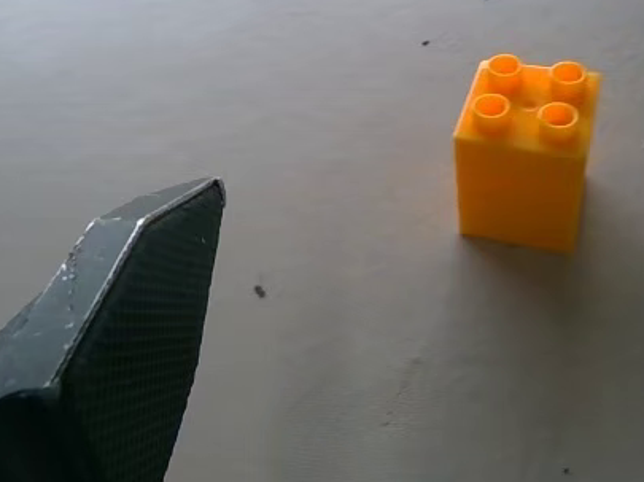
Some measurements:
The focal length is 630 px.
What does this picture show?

It shows a dark gripper finger and a yellow-orange toy brick on a grey surface.

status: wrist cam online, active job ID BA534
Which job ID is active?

The active job ID is BA534.

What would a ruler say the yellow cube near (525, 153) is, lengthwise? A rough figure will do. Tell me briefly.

I'd say 43 mm.

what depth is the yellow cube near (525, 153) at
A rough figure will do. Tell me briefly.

136 mm, roughly.

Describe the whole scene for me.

A yellow-orange toy building block with four round studs on top stands upright on a plain grey surface, toward the upper right. A dark gripper finger with worn edges reaches in from the lower left, not touching the block. A few small dark specks are scattered on the surface.

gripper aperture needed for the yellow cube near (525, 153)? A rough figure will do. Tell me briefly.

I'd put it at 29 mm.

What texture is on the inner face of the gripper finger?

It has a fine ribbed, grid-like texture.

